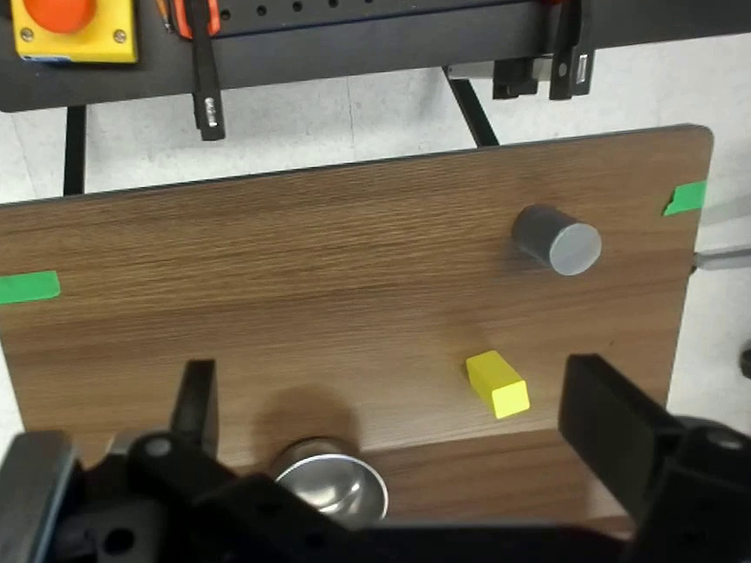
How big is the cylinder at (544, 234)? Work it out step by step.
Physical size ~ 7.4 cm
Edge pixels: (516, 220), (596, 260)
Apparent size = sqrt((596 - 516)**2 + (260 - 220)**2) = 89 px
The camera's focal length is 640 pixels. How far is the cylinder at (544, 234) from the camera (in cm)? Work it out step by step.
Depth = focal length * physical size / apparent size = 640 * 7.4 / 89 = 53.2 cm
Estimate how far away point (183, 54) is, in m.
0.468
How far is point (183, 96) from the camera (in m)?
1.167
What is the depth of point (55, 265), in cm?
53.3
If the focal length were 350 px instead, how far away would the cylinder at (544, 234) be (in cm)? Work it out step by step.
Depth = focal length * physical size / apparent size = 350 * 7.4 / 89 = 29.1 cm
